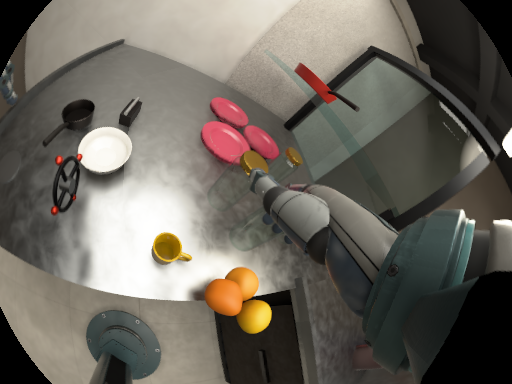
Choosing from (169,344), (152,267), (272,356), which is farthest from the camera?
(169,344)

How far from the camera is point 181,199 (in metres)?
0.498

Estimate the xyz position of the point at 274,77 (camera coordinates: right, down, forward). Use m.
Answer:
(0.162, -1.001, 1.238)

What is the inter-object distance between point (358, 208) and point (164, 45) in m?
1.605

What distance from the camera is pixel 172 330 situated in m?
0.822

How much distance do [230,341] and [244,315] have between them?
0.981 metres

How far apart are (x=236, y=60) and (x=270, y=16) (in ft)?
1.587

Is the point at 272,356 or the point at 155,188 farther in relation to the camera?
the point at 272,356

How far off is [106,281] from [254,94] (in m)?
1.606

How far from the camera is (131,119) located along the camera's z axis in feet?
1.514

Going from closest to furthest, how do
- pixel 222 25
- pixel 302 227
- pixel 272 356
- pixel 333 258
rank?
pixel 333 258 → pixel 302 227 → pixel 272 356 → pixel 222 25

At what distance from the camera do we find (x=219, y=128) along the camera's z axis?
2.524 feet

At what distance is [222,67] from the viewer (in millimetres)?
1133

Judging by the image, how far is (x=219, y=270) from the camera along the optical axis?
45.6 centimetres

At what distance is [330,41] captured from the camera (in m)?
0.928

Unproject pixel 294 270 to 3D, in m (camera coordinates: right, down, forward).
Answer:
(0.162, 0.330, 0.645)

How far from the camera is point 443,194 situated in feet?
1.442

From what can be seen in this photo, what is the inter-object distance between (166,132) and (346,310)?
1.294 metres

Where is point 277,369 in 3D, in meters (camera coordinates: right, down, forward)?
(0.112, 0.928, 0.526)

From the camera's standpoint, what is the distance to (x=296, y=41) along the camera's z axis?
3.123ft

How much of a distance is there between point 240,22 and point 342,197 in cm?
148.3

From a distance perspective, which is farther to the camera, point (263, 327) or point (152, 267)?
point (152, 267)

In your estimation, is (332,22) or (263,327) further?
(332,22)
